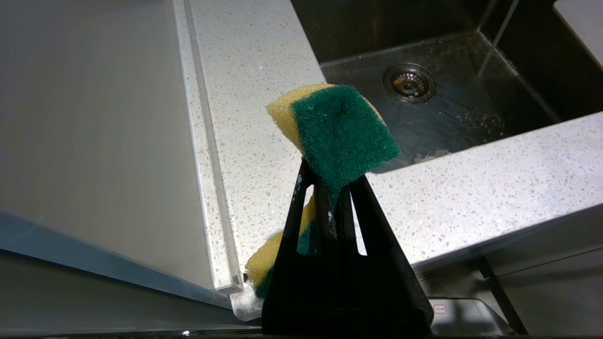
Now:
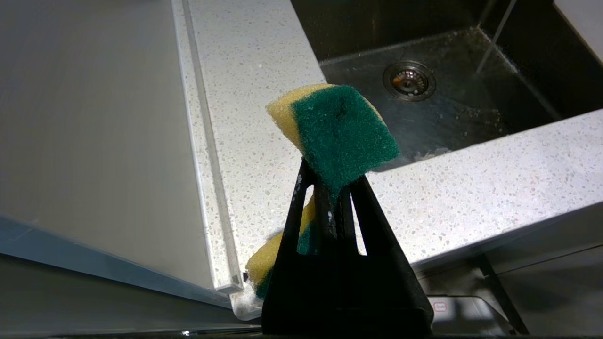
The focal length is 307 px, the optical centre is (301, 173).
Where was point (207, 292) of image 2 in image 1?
[208, 292]
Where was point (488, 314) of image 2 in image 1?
[488, 317]
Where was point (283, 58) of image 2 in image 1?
[284, 60]
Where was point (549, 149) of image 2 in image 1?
[548, 152]
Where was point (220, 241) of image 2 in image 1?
[220, 242]
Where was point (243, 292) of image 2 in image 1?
[243, 293]
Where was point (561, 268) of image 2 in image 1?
[561, 271]
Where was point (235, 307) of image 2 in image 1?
[235, 307]
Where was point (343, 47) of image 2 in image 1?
[343, 49]
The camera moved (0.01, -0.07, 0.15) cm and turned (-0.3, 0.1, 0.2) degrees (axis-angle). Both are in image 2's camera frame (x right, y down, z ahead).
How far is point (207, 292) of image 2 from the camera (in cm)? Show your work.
Match in image 1: (208, 292)
Lens distortion: small
Corrected for the turn = (208, 292) rotated by (0.3, -0.1, -0.2) degrees = (208, 291)
Disparity in x = 208 − 207 = 1 px, too small to triangulate
Depth by eye ≈ 24.0 cm
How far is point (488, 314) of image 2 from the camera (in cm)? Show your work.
Match in image 1: (488, 317)
Lens distortion: small
Corrected for the turn = (488, 317) rotated by (0.3, -0.1, -0.2) degrees = (487, 314)
Disparity in x = 487 − 488 = -1 px, too small to triangulate
Depth by eye ≈ 83.3 cm
